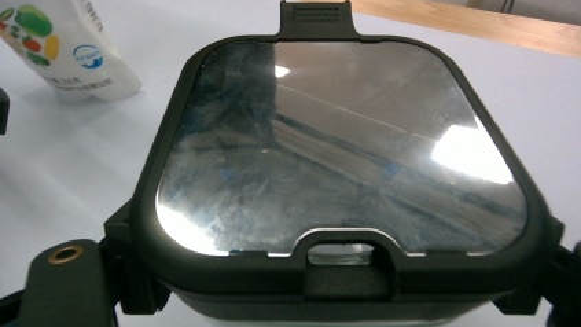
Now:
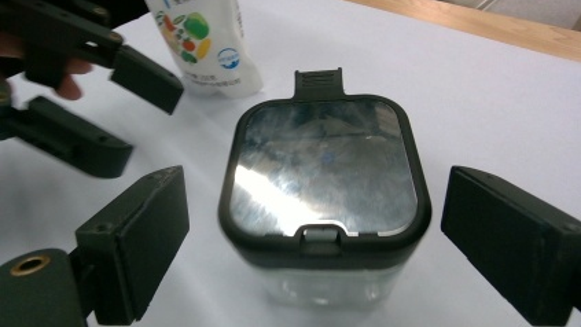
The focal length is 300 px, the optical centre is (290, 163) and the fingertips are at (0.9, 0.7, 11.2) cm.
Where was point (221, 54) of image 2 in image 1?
[77, 52]
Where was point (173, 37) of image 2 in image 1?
[10, 37]
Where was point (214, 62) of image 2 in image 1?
[72, 62]
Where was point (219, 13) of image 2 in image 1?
[57, 3]
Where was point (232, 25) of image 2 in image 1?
[79, 17]
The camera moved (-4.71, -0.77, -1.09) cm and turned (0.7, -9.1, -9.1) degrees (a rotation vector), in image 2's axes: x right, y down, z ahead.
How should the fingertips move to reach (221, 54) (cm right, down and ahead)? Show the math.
In image 1: (77, 52)
Lens distortion: small
Corrected for the turn = (77, 52) rotated by (-0.7, 9.1, 9.1) degrees = (160, 40)
Parallax in x = 160 − 221 = -61 px
Pixels from centre = 160 − 290 = -130 px
Depth = (focal length × move right − pixels from centre × move ahead) ÷ parallax = (300 × (-4.71) − (-130) × (-1.09)) ÷ (-61) = (-1413 − 141.7) ÷ (-61) = -1554.7 ÷ (-61) = 25.5 cm
Right of the camera = (x − centre x) × depth ÷ focal length = (221 − 290) × 25.5 ÷ 300 = -5.9 cm
Down from the camera = (y − centre y) × depth ÷ focal length = (54 − 163) × 25.5 ÷ 300 = -9.3 cm
From the fingertips = (right, down, depth) − fingertips = (-5.9, -9.3, 25.5) − (0.9, 0.7, 11.2) = (-6.8, -10.0, 14.3) cm
If I closed now, would that point be between the fingertips? no
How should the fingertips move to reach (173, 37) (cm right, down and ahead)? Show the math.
In image 1: (10, 37)
Lens distortion: small
Corrected for the turn = (10, 37) rotated by (-0.7, 9.1, 9.1) degrees = (108, 21)
Parallax in x = 108 − 173 = -65 px
Pixels from centre = 108 − 290 = -182 px
Depth = (focal length × move right − pixels from centre × move ahead) ÷ parallax = (300 × (-4.71) − (-182) × (-1.09)) ÷ (-65) = (-1413 − 198.38) ÷ (-65) = -1611.38 ÷ (-65) = 24.8 cm
Right of the camera = (x − centre x) × depth ÷ focal length = (173 − 290) × 24.8 ÷ 300 = -9.7 cm
Down from the camera = (y − centre y) × depth ÷ focal length = (37 − 163) × 24.8 ÷ 300 = -10.4 cm
From the fingertips = (right, down, depth) − fingertips = (-9.7, -10.4, 24.8) − (0.9, 0.7, 11.2) = (-10.6, -11.1, 13.6) cm
If I closed now, would that point be between the fingertips? no
